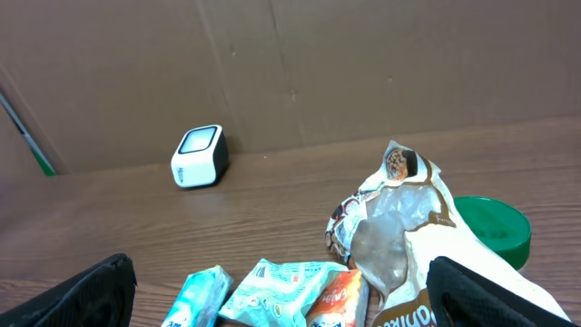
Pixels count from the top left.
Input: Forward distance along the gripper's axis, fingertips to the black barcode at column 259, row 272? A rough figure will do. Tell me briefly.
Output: Roughly 165 mm ahead of the tips.
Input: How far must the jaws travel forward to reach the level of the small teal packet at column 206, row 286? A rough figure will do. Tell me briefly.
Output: 145 mm along the approach axis.
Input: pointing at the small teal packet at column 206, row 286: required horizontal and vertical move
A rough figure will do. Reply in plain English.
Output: 83 mm to the left and 166 mm down to line up with the small teal packet at column 206, row 286.
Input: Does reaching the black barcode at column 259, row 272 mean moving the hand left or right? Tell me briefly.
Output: My answer: left.
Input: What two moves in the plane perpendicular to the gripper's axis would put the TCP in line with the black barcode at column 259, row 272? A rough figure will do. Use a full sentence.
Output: Move the gripper 32 mm to the left and 166 mm down.
